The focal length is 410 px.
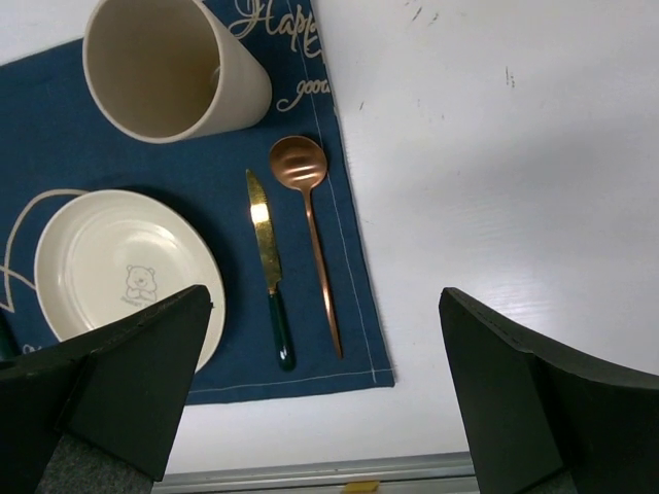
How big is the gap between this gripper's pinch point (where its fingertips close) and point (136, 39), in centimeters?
21.9

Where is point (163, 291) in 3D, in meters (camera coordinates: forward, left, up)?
(0.400, 0.174, -0.047)

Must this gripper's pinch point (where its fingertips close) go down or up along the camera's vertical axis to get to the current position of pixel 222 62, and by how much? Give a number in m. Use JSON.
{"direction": "up", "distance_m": 0.118}

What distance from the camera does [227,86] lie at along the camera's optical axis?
231 millimetres

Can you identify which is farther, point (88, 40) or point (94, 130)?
point (94, 130)

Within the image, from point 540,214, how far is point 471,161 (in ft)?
0.240

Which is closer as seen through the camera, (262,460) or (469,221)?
(469,221)

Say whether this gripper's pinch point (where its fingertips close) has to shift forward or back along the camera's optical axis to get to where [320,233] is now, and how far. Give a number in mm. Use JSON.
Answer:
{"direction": "forward", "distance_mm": 216}

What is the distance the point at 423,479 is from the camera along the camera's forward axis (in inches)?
16.30

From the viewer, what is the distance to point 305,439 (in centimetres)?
42.2

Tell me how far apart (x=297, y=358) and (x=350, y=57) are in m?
0.280

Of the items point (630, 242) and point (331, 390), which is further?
point (331, 390)

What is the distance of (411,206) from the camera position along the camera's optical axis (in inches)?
13.77

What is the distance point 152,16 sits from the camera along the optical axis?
0.248 metres

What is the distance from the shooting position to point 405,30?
1.044 ft

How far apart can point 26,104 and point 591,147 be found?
503mm

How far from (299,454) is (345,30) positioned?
1.355 feet

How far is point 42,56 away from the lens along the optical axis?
36.4cm

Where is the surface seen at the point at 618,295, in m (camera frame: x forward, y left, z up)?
(0.340, -0.238, -0.044)

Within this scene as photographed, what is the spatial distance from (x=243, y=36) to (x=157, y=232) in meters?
0.193

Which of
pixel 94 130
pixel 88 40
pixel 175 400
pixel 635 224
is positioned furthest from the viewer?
pixel 94 130

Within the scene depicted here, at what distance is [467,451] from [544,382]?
381 mm

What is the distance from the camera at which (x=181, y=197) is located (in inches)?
14.82

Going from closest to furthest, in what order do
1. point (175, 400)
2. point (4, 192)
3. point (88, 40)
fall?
point (175, 400) < point (88, 40) < point (4, 192)

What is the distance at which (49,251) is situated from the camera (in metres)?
0.390

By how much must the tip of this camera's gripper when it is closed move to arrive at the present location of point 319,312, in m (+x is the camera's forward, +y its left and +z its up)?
(0.234, 0.012, -0.046)

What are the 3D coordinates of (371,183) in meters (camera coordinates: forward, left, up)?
(0.350, -0.028, 0.052)
